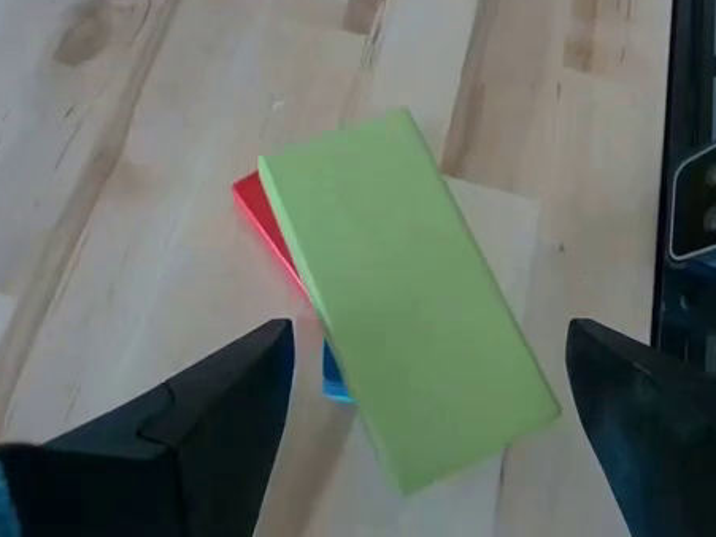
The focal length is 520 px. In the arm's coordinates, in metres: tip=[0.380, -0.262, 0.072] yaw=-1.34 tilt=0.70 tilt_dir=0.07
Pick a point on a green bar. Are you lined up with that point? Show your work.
Green bar: at (407, 296)
Going straight down, the gripper lands at: (436, 345)
Offset right in the picture ≈ -0.010 m
Offset up in the picture ≈ 0.003 m
Picture right, in the arm's axes = (cos(yaw), sin(yaw)) = (cos(-1.34), sin(-1.34)) = (0.229, -0.973)
Picture up, in the arm's axes = (-sin(yaw), cos(yaw)) = (0.973, 0.229)
Move = offset right * picture right + offset up * picture up = -0.010 * (0.229, -0.973) + 0.003 * (0.973, 0.229) = (0.001, 0.010) m
Target = tip + move = (0.380, -0.262) + (0.001, 0.010) = (0.381, -0.252) m
Distance to move = sqrt(0.001^2 + 0.010^2) = 0.010 m
Lined up (within 0.02 m)? 0.010 < 0.02, so yes
